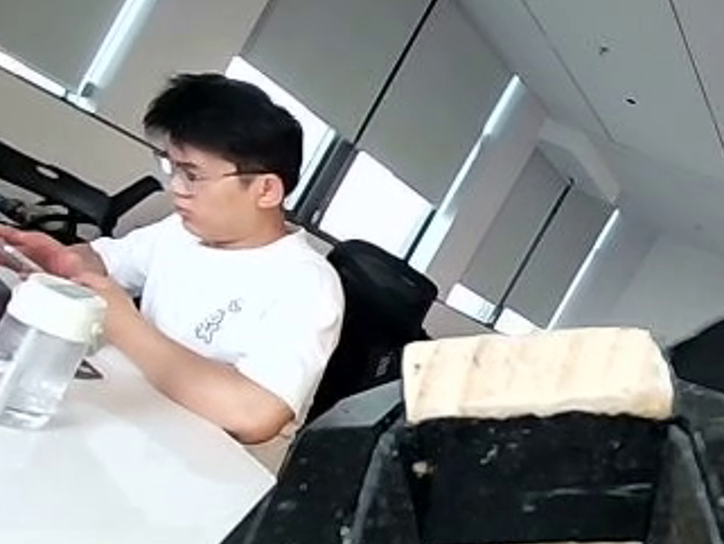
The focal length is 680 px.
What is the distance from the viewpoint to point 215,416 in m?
1.054

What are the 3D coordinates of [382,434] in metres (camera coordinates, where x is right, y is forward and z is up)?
(0.002, 0.073, -0.017)

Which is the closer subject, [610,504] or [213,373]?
[610,504]

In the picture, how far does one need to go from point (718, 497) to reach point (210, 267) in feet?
3.876

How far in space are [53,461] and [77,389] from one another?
0.214 meters

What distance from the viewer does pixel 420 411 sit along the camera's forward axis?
77mm

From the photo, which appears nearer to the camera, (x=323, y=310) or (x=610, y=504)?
(x=610, y=504)

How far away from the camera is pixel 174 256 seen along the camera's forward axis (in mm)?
1250

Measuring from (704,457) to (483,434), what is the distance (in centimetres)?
2.5

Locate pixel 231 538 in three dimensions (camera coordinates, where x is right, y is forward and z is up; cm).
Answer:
(-1.2, 6.3, -2.4)

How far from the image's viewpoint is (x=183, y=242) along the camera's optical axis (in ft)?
4.110

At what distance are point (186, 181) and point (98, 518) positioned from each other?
0.587 metres

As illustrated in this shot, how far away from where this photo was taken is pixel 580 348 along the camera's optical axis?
80 mm

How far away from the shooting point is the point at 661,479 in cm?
7.3

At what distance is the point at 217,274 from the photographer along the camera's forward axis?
1198 mm

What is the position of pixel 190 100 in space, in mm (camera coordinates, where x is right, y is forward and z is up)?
(-237, 1115, 244)

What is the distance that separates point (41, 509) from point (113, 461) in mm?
149

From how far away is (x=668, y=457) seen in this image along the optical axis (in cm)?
7.1

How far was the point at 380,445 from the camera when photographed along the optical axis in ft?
0.233

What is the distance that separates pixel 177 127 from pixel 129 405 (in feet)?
1.340
